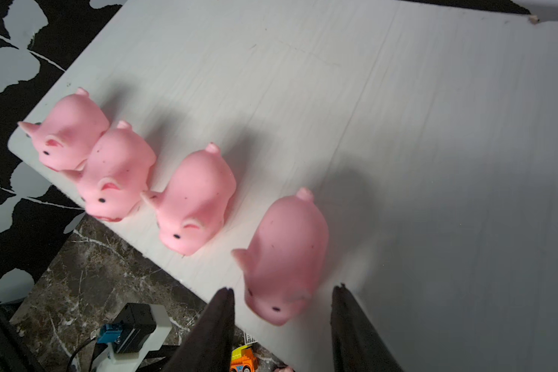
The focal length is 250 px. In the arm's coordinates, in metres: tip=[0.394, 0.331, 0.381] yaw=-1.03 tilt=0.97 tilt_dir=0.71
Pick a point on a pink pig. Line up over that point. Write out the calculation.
Pink pig: at (75, 124)
Spot straight below the gripper: (279, 297)
Gap right in the picture ≈ -0.128 m
Gap up in the picture ≈ 0.086 m
Picture right, in the arm's axes = (cos(yaw), sin(yaw)) = (cos(-1.03), sin(-1.03)) = (0.515, -0.857)
Picture up, in the arm's axes = (-sin(yaw), cos(yaw)) = (0.857, 0.515)
Move = gap right * picture right + gap up * picture up = -0.128 * (0.515, -0.857) + 0.086 * (0.857, 0.515) = (0.008, 0.154) m
Goal = tip + move = (0.394, 0.331) + (0.008, 0.154) = (0.402, 0.485) m
Distance to move = sqrt(0.008^2 + 0.154^2) = 0.154 m
Lined up to begin with (within 0.02 m)? 0.154 >= 0.02, so no
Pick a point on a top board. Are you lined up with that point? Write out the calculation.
Top board: at (456, 125)
Spot straight below the gripper: (279, 297)
Gap right in the picture ≈ 0.085 m
Gap up in the picture ≈ 0.070 m
Picture right, in the arm's axes = (cos(yaw), sin(yaw)) = (cos(-1.03), sin(-1.03)) = (0.515, -0.857)
Picture up, in the arm's axes = (-sin(yaw), cos(yaw)) = (0.857, 0.515)
Move = gap right * picture right + gap up * picture up = 0.085 * (0.515, -0.857) + 0.070 * (0.857, 0.515) = (0.104, -0.037) m
Goal = tip + move = (0.394, 0.331) + (0.104, -0.037) = (0.498, 0.294) m
Distance to move = sqrt(0.104^2 + (-0.037)^2) = 0.110 m
Lined up (within 0.02 m)? 0.110 >= 0.02, so no
